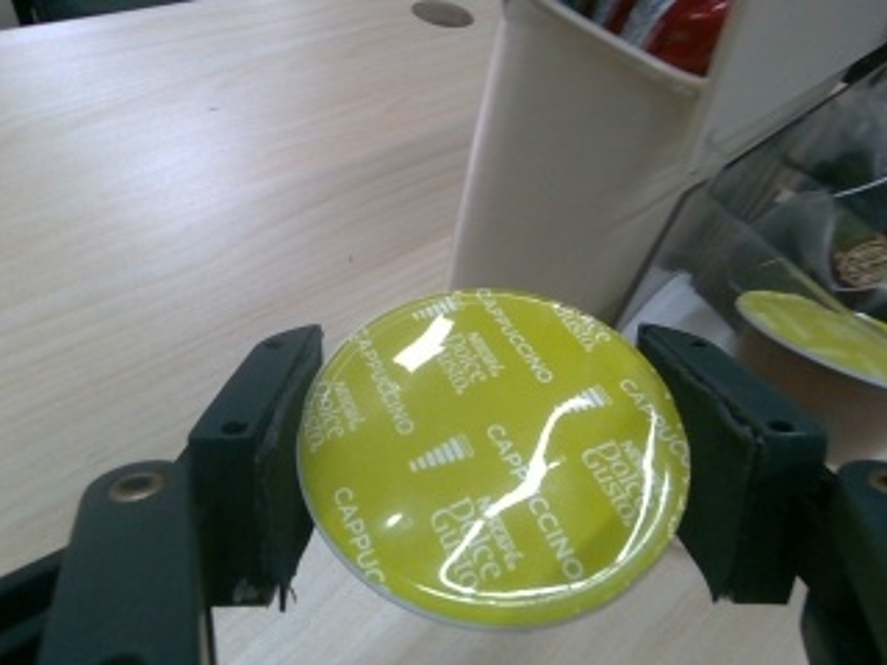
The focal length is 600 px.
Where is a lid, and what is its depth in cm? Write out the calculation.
Position in the image: (492, 441)
Edge pixels: (300, 457), (686, 457)
Span in the image = 686 - 300 = 386 px
Real span ≈ 5.1 cm
Distance from the camera = focal length × real span / span in the image = 600 × 5.1 / 386 = 7.9 cm
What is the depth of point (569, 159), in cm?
15.7
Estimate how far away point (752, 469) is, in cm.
7.0
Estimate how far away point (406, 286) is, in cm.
27.2
